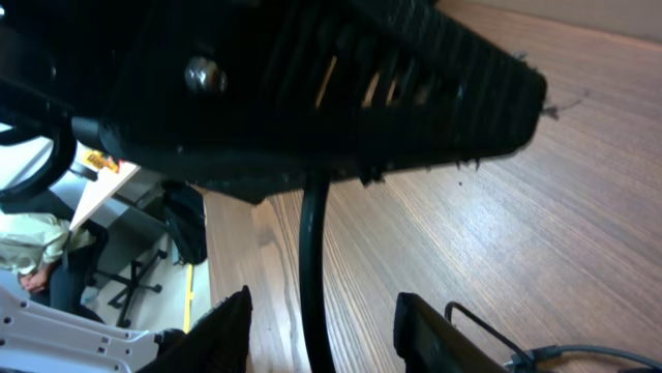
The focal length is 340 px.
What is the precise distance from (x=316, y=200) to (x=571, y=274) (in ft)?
1.216

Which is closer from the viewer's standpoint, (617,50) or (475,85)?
(475,85)

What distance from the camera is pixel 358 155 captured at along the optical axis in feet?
0.217

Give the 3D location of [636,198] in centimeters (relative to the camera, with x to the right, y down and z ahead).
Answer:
(32.3, 1.3, 34.7)

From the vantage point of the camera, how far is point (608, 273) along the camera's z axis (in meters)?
0.327

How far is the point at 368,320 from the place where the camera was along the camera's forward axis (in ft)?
1.467

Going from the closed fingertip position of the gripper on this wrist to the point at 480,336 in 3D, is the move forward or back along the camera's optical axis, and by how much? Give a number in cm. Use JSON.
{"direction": "forward", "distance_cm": 26.6}

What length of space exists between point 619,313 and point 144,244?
3036 mm

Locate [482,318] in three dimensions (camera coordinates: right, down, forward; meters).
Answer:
(0.172, 0.147, 0.369)

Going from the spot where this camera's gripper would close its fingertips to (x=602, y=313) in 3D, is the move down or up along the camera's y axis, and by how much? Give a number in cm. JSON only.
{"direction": "down", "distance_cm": 8.6}

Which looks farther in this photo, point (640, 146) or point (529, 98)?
point (640, 146)

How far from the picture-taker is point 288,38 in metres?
0.069

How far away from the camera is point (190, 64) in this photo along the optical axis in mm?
65

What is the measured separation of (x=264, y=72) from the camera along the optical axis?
69 mm

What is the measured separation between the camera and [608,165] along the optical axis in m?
0.379

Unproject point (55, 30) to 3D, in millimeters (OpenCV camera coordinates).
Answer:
(-53, -30, 64)

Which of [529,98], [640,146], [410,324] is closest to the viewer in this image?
[529,98]

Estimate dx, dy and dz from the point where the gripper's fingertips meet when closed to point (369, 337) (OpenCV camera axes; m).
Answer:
(0.055, 0.161, 0.339)

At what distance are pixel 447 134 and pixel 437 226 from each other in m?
0.427

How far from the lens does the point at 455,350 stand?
0.062m

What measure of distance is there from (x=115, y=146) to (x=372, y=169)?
2.02 inches

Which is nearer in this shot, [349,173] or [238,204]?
[349,173]

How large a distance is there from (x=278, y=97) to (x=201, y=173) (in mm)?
25

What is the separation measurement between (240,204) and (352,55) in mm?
762

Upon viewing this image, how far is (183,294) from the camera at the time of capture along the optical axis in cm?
222.0

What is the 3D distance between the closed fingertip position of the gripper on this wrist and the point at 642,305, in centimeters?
36.0

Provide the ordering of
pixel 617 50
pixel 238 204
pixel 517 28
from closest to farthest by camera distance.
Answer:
1. pixel 617 50
2. pixel 517 28
3. pixel 238 204
